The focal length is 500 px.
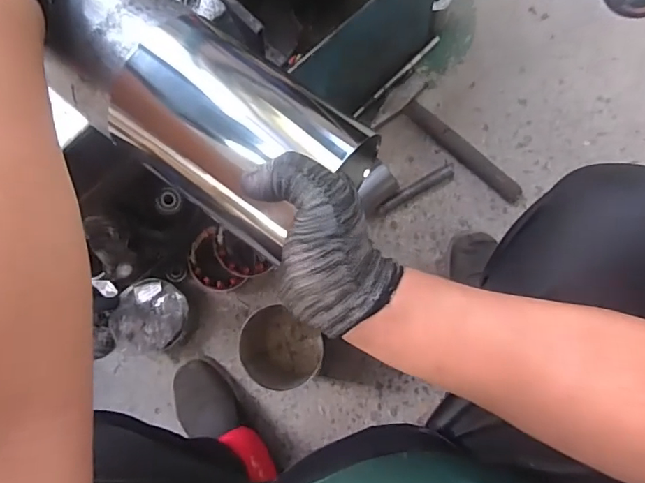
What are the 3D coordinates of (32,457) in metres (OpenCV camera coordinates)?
(-0.113, 0.084, 0.194)

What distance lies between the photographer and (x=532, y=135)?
0.85 metres

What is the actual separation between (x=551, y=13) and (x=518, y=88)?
0.14 metres

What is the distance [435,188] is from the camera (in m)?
0.86

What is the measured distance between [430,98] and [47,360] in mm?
772

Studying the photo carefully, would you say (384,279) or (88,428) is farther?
(384,279)

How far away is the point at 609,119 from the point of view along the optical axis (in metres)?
0.83

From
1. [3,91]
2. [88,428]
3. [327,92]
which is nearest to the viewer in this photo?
[88,428]

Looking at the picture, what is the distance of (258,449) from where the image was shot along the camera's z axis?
0.77 metres

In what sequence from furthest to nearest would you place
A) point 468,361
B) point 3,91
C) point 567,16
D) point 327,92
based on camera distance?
point 567,16 → point 327,92 → point 468,361 → point 3,91

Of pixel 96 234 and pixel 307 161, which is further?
pixel 96 234

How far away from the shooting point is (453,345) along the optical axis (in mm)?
302

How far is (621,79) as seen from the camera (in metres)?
0.83

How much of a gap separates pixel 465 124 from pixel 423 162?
0.310 feet

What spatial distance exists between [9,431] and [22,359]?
2.9 cm

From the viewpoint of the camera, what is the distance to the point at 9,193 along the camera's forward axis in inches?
9.16

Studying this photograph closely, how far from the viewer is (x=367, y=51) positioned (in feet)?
2.48

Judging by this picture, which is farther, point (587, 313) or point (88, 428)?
point (587, 313)

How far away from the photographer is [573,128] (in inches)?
33.03

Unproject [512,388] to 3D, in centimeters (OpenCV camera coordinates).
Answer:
(11.4, 8.8, 29.8)

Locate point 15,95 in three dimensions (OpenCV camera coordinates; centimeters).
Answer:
(-16.3, -7.8, 26.4)

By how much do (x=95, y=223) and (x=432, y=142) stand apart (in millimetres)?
560

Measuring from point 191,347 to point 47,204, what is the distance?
66.2cm
